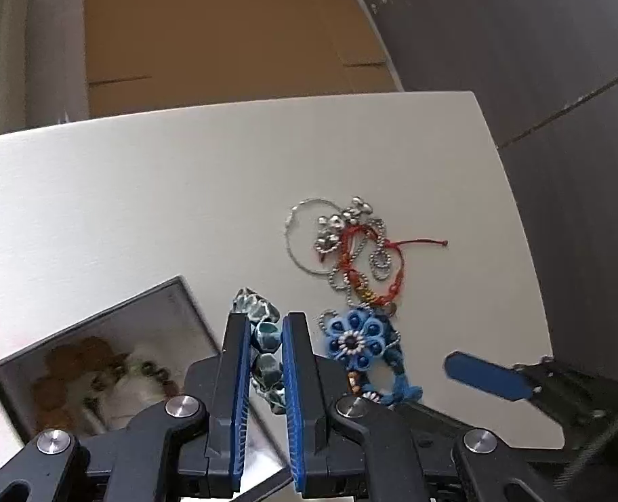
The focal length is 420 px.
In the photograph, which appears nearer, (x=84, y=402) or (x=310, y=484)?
(x=310, y=484)

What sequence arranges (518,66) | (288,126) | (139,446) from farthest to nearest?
(518,66)
(288,126)
(139,446)

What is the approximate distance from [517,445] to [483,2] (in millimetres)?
734

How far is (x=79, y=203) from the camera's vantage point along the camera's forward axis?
8.42 inches

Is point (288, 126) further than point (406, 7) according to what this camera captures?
No

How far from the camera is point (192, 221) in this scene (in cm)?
24.0

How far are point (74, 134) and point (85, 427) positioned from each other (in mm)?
170

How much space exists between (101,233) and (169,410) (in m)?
0.171

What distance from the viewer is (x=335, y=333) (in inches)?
10.05

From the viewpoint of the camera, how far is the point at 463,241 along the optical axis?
1.041ft

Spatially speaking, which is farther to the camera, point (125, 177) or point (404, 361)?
point (404, 361)

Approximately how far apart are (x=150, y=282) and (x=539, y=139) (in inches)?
26.72

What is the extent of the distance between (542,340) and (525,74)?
0.512 m

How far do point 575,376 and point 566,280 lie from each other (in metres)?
0.520

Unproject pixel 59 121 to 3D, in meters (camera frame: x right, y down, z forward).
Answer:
(-0.433, -0.222, 0.608)

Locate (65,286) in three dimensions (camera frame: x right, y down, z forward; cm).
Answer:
(-13.4, 2.2, 20.3)

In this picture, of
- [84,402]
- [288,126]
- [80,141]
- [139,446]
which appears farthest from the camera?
[288,126]

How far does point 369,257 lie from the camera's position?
283 millimetres

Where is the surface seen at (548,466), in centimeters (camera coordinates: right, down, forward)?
(10.9, 9.8, 14.7)

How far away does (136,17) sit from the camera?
69.7 cm

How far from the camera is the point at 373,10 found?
0.921 metres

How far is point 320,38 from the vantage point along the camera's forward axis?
2.809 ft

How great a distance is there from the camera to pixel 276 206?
26.3 centimetres
